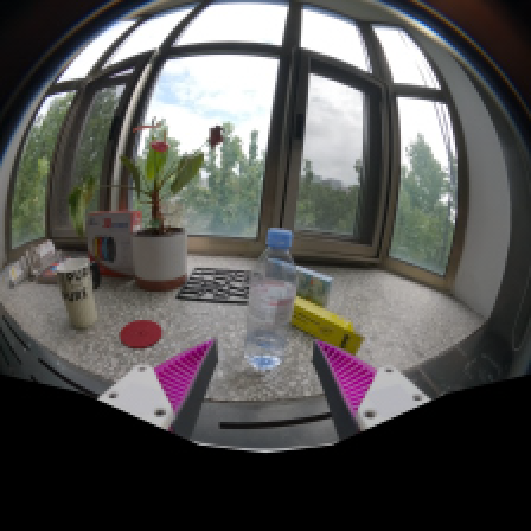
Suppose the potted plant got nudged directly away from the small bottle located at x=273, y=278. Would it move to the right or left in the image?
Left.

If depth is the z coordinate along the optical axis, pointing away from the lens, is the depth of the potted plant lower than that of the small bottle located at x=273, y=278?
No.

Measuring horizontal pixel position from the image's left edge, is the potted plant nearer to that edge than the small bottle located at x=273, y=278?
Yes.

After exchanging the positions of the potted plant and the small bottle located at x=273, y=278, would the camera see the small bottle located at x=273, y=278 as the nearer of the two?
No.

